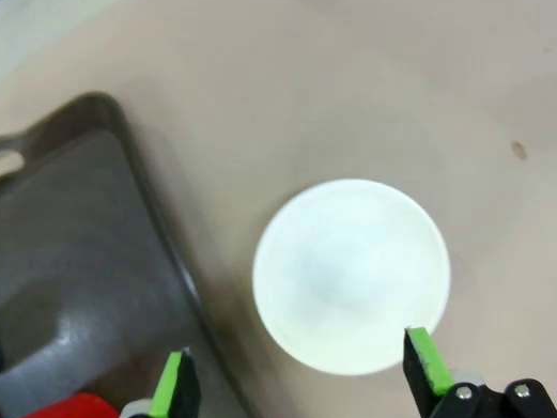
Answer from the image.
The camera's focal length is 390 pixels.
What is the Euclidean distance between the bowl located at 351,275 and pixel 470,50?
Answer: 8.1 inches
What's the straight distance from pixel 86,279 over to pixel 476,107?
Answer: 12.6 inches
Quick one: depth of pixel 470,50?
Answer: 10.7 inches
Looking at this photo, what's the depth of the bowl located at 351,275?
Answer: 10.0 inches
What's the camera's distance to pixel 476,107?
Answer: 10.8 inches
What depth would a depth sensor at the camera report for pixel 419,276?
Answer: 9.7 inches
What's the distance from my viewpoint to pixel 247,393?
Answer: 10.2 inches
